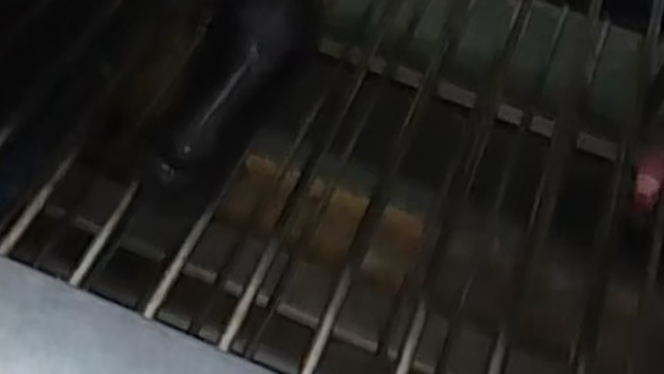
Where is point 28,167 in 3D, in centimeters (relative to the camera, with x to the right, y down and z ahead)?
(-29.5, -1.9, 83.5)

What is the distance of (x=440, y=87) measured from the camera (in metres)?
1.312

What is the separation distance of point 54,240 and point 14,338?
0.446m

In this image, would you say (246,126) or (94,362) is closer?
(94,362)

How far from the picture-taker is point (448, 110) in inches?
51.99

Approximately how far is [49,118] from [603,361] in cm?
66.5

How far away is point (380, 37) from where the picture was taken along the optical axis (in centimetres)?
131.5

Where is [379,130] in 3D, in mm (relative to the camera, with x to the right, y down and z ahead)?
(69, -83, 1312)

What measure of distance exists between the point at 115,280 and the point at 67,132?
26.0 cm

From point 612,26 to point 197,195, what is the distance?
88.0cm

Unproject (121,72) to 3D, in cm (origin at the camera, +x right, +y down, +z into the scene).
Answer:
(-22.7, -12.4, 93.1)

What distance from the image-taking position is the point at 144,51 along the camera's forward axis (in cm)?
95.7

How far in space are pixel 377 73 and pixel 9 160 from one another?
63.4cm

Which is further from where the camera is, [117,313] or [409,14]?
[409,14]

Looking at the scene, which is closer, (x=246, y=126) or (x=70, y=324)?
(x=70, y=324)

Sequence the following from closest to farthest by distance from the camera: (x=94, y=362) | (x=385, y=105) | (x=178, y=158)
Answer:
(x=94, y=362)
(x=178, y=158)
(x=385, y=105)

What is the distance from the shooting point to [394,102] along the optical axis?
4.306ft

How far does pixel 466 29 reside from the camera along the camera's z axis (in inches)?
52.62

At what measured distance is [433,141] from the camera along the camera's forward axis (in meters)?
1.326

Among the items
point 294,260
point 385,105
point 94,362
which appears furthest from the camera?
point 385,105

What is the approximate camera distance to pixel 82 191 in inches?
40.48

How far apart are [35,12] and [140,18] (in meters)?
0.138

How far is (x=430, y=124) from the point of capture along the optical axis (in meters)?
1.324
